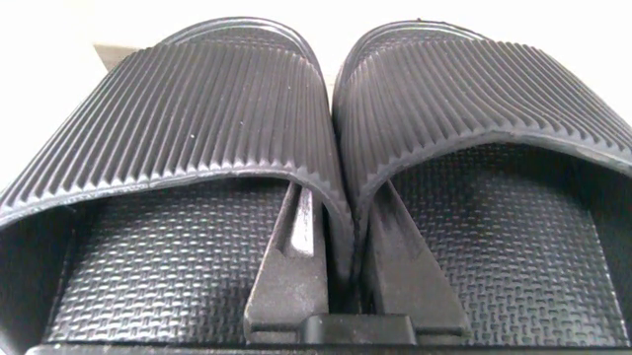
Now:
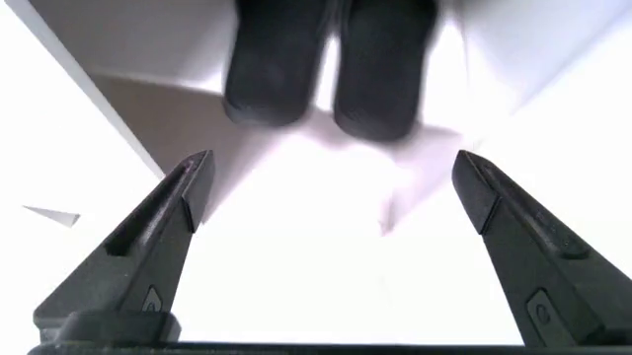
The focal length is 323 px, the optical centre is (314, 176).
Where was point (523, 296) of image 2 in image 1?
on the gripper
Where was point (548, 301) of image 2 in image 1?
on the gripper
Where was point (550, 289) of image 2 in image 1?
on the gripper
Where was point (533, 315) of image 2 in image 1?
on the gripper
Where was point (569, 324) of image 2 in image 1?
on the gripper
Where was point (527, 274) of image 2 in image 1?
on the gripper
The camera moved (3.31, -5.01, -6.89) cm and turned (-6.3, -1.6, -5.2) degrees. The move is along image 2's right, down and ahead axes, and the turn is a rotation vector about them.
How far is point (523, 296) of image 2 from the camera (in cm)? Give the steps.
Same point in image 1: it moves with the camera, so can't triangulate
Depth ≈ 8.6 cm
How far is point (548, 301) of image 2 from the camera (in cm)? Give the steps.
Same point in image 1: it moves with the camera, so can't triangulate
Depth ≈ 7.6 cm
